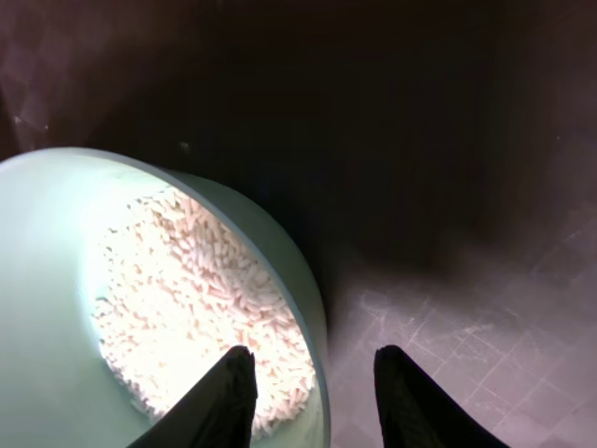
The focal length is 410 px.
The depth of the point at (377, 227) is 12 centimeters.
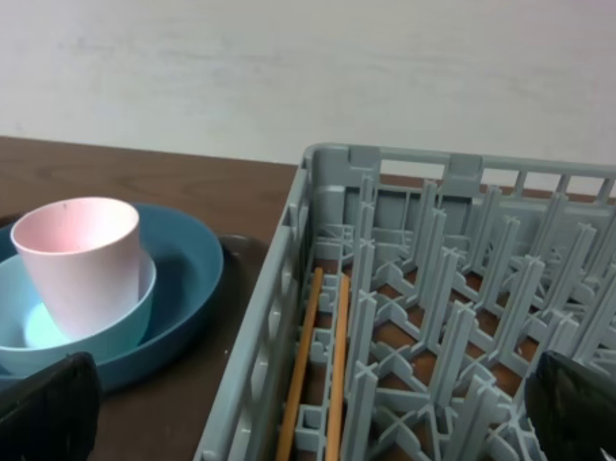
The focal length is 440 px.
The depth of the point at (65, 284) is 27 centimeters.
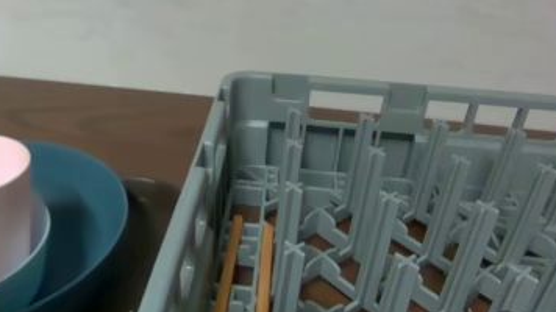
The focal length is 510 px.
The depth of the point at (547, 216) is 42 centimeters.
